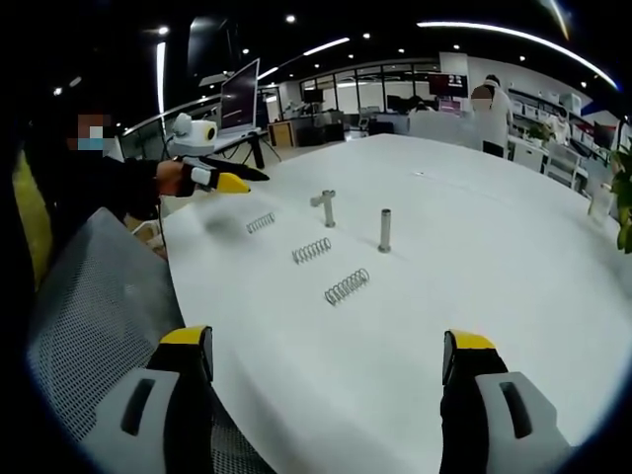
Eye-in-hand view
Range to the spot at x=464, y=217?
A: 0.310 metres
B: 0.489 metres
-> A
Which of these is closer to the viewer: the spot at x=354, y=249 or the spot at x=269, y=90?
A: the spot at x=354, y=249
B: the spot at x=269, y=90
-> A
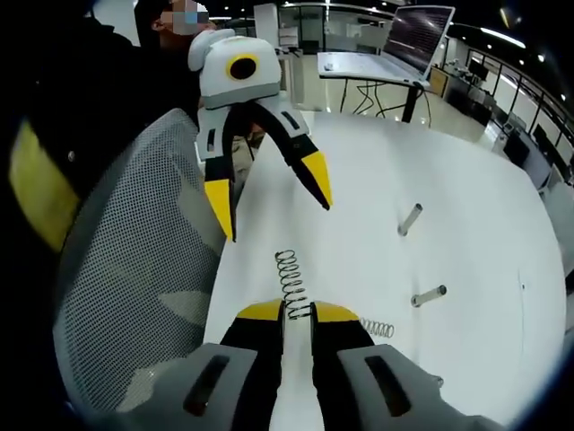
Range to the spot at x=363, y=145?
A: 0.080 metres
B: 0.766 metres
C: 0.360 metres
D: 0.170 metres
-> C
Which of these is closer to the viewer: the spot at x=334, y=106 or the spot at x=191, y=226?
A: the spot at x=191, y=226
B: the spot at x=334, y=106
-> A
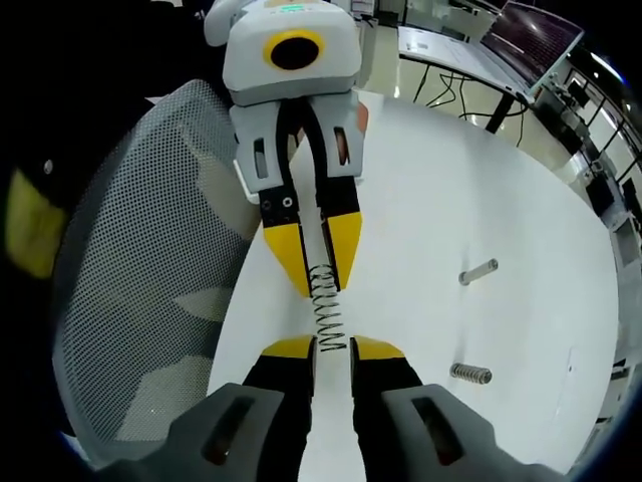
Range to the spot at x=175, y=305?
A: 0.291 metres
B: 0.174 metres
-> B
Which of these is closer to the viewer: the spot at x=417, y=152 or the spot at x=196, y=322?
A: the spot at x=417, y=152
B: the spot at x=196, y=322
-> B
